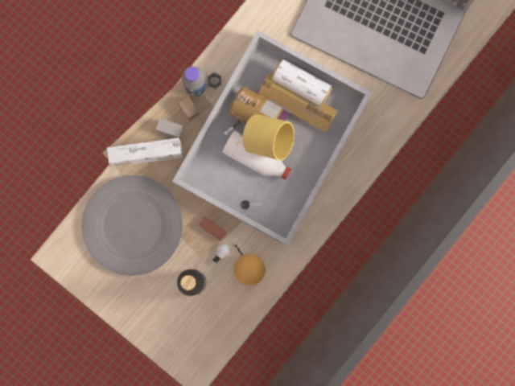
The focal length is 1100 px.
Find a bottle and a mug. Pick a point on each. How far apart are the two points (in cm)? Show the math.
Bottle: pixel (191, 282), depth ≈ 233.8 cm
Mug: pixel (268, 137), depth ≈ 242.4 cm
Gap across the image ≈ 35.3 cm
Depth gap = 242.4 - 233.8 = 8.6 cm
Straight-line distance = sqrt(gap across the image^2 + depth gap^2) = sqrt(35.3^2 + 8.6^2) = 36.3 cm
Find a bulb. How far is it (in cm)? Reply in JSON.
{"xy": [221, 252], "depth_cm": 254.8}
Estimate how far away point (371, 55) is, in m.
2.600
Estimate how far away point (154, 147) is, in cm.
250.3
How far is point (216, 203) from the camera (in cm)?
250.7
